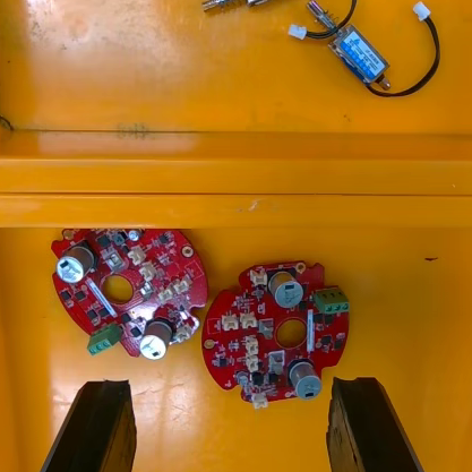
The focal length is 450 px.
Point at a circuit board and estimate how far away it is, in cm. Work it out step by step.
Pixel: (242, 336)
Edge pixels: (214, 377), (329, 287)
Size in the image = √((329 - 214)² + (377 - 287)²) = 146 px
Physical size ≈ 8.7 cm
Distance = focal length · physical size / size in the image = 450 · 8.7 / 146 = 26.8 cm
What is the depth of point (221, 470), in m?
0.298
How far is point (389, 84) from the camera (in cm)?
24.5
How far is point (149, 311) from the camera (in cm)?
26.2
